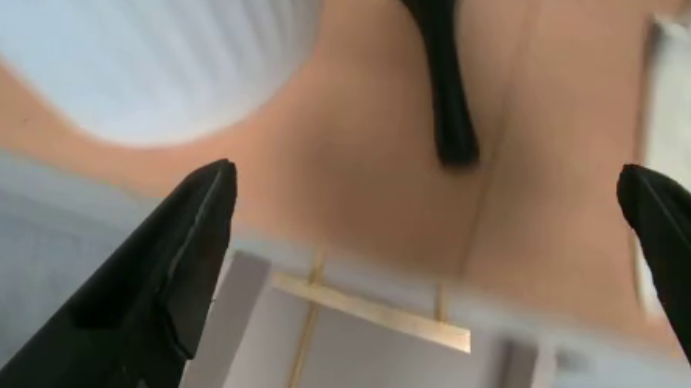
From the camera, how far is the point at x=556, y=182 (mm)? Just the number.
Answer:
256
Find the distance between the point at x=375, y=173 and the camera. Use mm. Just the number.
Answer:
266
What distance separates the point at x=375, y=173 from the point at x=50, y=295 (mm)? Just the number.
Answer:
1048
